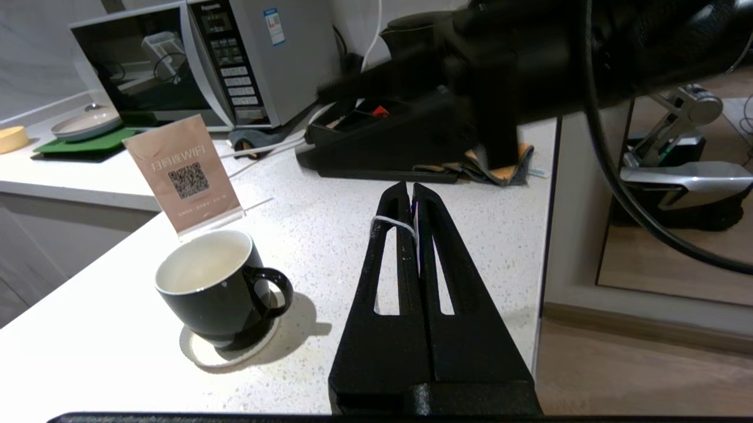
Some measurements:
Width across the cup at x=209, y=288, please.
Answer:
The cup at x=209, y=288: about 11.8 cm.
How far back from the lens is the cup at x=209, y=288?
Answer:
32.4 cm or so.
